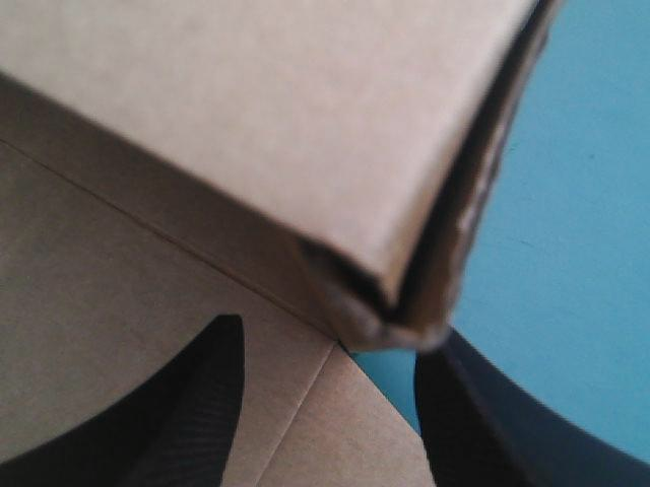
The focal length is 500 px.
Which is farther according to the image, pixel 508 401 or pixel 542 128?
pixel 542 128

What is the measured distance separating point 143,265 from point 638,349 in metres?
0.22

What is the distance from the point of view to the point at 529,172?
9.20 inches

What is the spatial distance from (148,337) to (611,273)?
0.20m

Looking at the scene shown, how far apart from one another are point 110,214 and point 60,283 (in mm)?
38

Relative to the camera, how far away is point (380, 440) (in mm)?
207

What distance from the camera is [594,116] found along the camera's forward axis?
0.24 meters

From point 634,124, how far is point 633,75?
0.083 feet

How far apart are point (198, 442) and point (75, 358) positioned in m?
0.16

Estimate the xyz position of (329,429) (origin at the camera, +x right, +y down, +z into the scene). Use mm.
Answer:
(2, 87, 209)

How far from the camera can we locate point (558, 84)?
0.800 feet

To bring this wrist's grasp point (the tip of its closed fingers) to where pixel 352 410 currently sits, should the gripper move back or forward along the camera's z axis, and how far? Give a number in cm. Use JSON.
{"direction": "forward", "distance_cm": 8.8}

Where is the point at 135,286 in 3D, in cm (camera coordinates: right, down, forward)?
(-8.5, 3.0, 22.9)

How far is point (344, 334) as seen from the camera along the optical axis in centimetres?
20.7

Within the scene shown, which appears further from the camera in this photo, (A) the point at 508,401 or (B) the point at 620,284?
(B) the point at 620,284

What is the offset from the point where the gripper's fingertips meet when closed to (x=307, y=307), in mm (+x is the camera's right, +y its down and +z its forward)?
(-9, 7, 99)

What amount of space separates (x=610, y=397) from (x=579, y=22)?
0.18 m

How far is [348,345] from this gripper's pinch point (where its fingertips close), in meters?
0.09

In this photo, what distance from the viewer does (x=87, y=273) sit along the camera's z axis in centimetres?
23.1

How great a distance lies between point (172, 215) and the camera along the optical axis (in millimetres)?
236

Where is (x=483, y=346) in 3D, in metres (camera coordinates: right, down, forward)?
(0.068, 0.054, 0.216)

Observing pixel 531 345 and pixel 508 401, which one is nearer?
pixel 508 401

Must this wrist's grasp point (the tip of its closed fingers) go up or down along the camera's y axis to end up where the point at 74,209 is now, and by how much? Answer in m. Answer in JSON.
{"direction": "up", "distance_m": 0.037}

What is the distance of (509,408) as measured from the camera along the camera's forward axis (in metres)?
0.08

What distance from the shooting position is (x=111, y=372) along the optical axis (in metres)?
0.22
